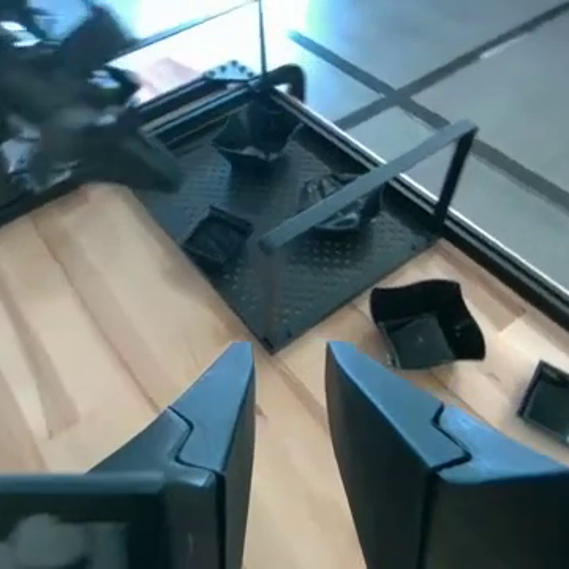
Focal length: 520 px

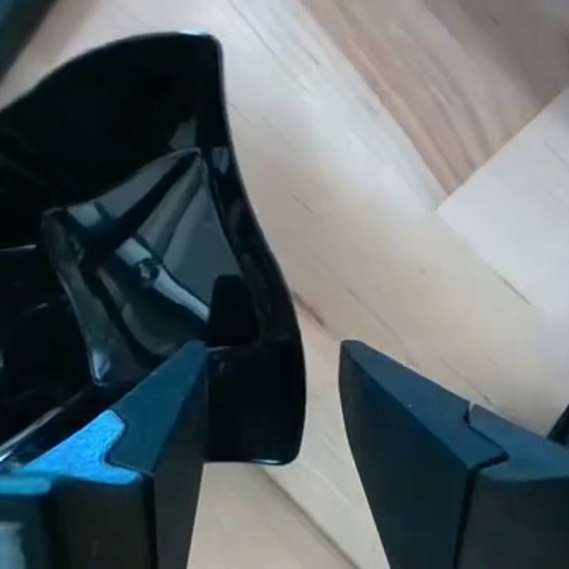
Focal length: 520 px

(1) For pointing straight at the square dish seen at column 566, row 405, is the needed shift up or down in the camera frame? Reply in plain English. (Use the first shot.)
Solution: For the fingers to point right at the square dish seen at column 566, row 405, the wrist-cam view says move down.
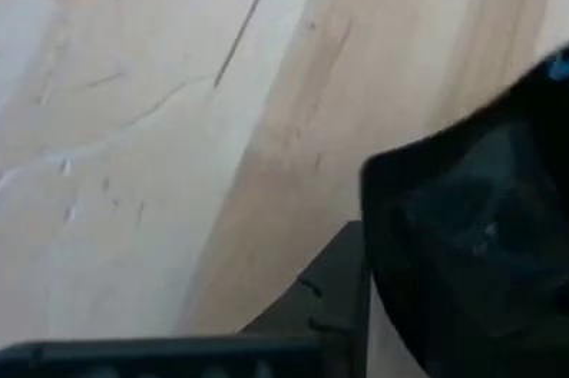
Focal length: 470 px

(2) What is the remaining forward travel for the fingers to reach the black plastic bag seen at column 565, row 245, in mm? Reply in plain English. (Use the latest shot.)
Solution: The gripper's remaining advance to be level with the black plastic bag seen at column 565, row 245 is 13 millimetres.
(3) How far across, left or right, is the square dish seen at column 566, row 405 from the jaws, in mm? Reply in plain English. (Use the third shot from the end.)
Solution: The arm's lateral step to align the jaws with the square dish seen at column 566, row 405 is 254 millimetres right.
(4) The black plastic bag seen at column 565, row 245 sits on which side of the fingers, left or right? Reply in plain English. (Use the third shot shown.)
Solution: The side of the gripper that the black plastic bag seen at column 565, row 245 is on is the right.
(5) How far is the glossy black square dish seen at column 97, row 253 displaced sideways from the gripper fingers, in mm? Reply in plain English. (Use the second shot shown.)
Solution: Taken left-right from the claw, the glossy black square dish seen at column 97, row 253 is located 50 millimetres left.
